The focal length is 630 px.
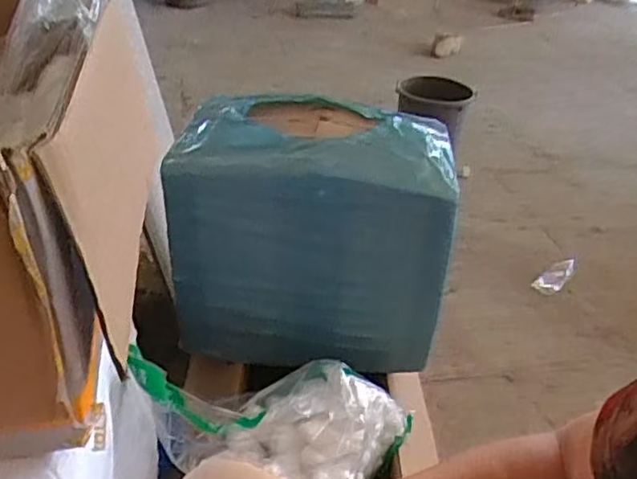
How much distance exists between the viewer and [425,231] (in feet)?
2.88

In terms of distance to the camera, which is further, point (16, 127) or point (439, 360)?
point (439, 360)

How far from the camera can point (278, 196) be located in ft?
2.88

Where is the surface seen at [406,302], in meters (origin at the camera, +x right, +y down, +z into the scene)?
(0.137, 0.098, 0.978)

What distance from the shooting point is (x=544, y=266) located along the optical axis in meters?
1.84

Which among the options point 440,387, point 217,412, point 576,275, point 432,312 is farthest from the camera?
point 576,275

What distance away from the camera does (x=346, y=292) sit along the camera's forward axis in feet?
3.13

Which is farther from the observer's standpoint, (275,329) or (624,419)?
(275,329)

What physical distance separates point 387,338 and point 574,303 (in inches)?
35.25

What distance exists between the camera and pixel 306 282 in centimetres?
93.8

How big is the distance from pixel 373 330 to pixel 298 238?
0.22m

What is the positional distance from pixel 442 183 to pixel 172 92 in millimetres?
2087

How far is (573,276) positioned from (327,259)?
114.3cm

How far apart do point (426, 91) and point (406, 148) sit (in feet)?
4.70

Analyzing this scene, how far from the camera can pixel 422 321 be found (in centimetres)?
101.1

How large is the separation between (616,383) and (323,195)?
978mm

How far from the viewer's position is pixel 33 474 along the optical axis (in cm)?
40.6

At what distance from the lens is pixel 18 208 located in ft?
1.00

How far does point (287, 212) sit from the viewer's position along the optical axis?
878 mm

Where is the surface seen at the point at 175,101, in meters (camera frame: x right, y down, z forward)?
(-0.631, -0.607, 2.764)

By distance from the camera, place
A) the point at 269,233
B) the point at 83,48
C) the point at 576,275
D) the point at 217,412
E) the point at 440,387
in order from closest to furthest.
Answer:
the point at 83,48, the point at 217,412, the point at 269,233, the point at 440,387, the point at 576,275

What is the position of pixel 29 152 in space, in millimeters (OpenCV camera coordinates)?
(-141, -42, 306)

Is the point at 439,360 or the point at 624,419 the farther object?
the point at 439,360
